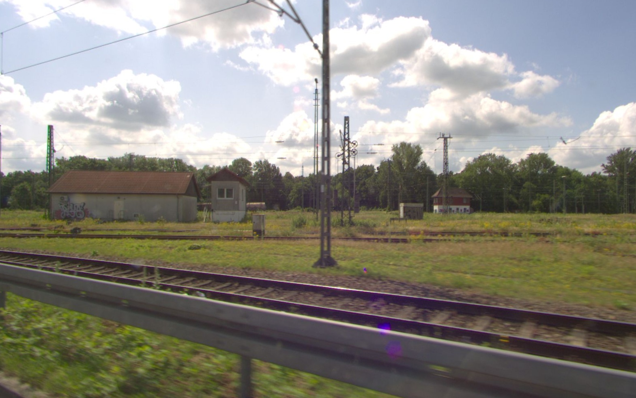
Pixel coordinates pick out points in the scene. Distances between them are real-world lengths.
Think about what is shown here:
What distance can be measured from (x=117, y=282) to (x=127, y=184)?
156 feet

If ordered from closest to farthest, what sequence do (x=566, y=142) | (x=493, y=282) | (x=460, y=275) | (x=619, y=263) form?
(x=493, y=282), (x=460, y=275), (x=619, y=263), (x=566, y=142)

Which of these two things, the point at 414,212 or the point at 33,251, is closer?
the point at 33,251

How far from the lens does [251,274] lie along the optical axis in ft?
33.6

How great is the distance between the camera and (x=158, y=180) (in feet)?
176

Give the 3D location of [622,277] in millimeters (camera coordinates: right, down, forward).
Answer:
(7119, 1761, 8936)

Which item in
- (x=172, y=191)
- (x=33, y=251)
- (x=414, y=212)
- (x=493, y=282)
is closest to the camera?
(x=493, y=282)

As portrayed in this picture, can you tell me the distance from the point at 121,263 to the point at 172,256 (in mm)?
1571

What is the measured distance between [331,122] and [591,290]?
7.25 meters

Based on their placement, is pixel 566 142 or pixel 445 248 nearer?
pixel 445 248

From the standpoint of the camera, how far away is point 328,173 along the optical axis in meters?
11.1

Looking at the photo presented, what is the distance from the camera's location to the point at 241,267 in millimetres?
11162

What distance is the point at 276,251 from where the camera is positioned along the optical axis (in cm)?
1473

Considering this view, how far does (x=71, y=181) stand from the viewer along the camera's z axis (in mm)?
52157

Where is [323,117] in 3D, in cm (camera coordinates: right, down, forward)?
(18, -212, 1088)

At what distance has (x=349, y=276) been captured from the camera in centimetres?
942

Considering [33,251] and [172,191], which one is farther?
[172,191]

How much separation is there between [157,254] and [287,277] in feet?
21.1

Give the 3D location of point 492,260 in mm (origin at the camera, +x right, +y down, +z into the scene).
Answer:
(5230, 1780, 11655)

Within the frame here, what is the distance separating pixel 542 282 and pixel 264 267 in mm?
6791

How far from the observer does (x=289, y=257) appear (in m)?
12.8

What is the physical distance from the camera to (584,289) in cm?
804

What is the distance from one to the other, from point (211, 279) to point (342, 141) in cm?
2172
